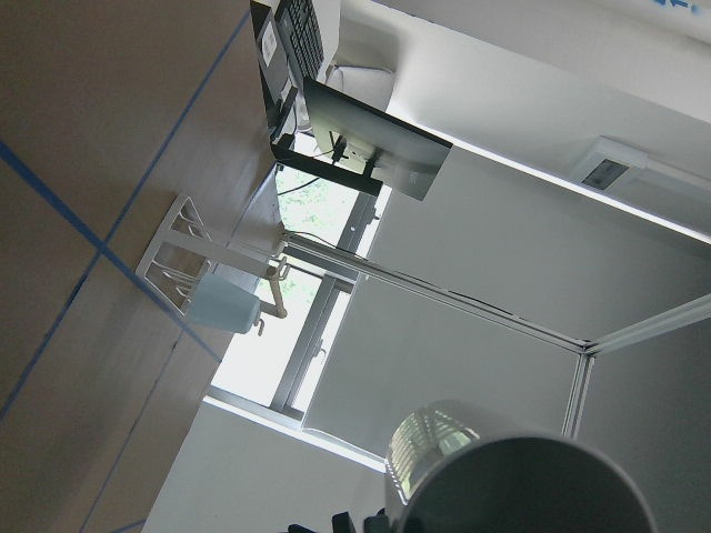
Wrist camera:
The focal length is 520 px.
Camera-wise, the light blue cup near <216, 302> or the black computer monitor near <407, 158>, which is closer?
the light blue cup
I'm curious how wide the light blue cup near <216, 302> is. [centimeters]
6.7cm
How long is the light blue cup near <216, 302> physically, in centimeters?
9.4cm
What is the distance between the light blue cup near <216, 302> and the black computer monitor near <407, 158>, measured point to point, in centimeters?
60.6cm
